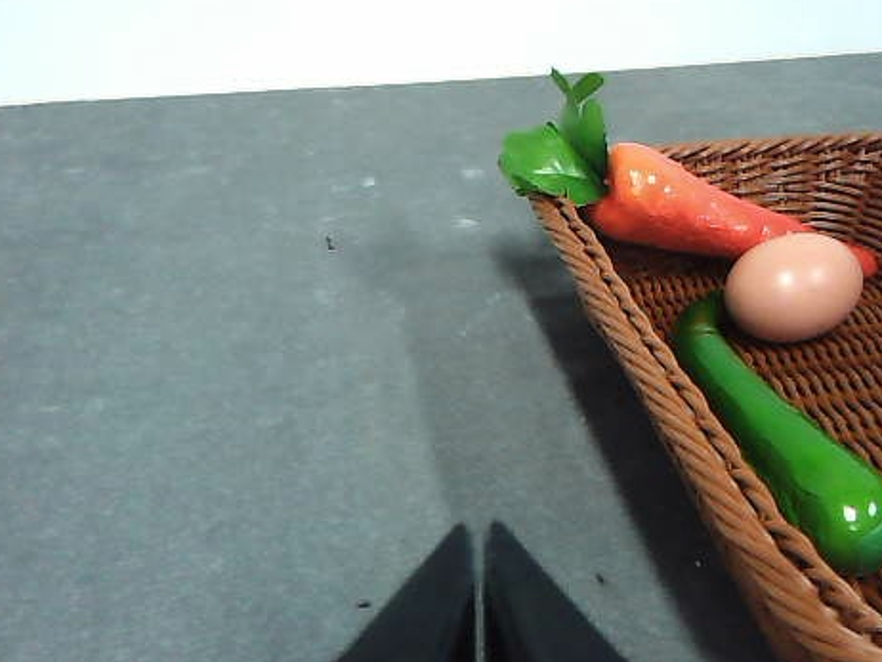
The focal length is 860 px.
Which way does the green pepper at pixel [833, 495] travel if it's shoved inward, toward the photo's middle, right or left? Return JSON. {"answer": "left"}
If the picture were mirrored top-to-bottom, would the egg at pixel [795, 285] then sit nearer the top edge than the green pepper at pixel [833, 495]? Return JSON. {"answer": "no"}
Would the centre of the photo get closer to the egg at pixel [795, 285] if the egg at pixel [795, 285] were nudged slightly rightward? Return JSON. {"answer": "no"}
